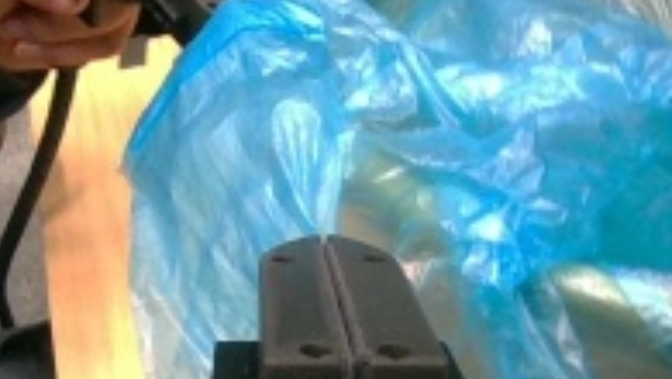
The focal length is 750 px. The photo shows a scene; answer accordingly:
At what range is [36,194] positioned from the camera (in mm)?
476

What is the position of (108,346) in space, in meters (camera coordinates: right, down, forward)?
(-0.117, 0.080, 0.368)

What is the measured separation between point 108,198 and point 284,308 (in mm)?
399

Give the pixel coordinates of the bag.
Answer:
(553, 115)

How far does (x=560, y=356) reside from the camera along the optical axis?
104mm

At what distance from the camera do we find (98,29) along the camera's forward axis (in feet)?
1.008

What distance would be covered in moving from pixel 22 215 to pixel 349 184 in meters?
0.415

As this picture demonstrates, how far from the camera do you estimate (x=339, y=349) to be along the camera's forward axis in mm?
79

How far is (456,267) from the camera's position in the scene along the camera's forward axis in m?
0.111

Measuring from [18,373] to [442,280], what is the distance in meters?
0.367

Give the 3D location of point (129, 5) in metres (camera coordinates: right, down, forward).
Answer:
(-0.082, -0.073, 0.297)

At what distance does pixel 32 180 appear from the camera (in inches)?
18.68

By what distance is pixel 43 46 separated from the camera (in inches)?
12.64

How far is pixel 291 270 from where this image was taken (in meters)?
0.098
